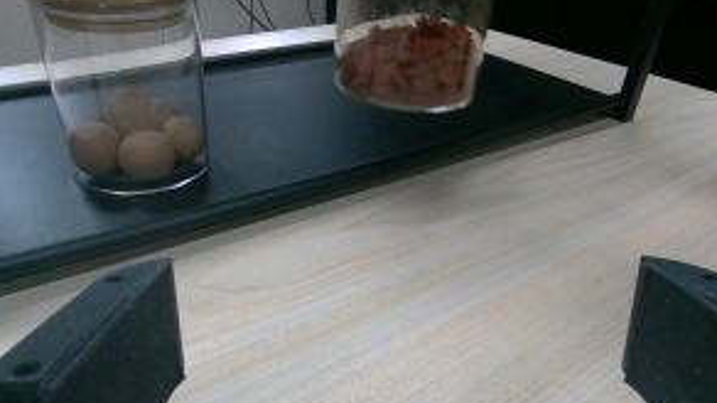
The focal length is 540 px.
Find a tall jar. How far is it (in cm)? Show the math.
Position in the image: (109, 3)
Edges: (51, 78), (203, 70)
Apparent size = √((203 − 51)² + (78 − 70)²) = 152 px
True size ≈ 5.9 cm
Depth = focal length × true size ÷ apparent size = 540 × 5.9 ÷ 152 = 21.0 cm
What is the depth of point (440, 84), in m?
0.220
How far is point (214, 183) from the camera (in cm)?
25.0
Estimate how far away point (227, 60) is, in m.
0.387
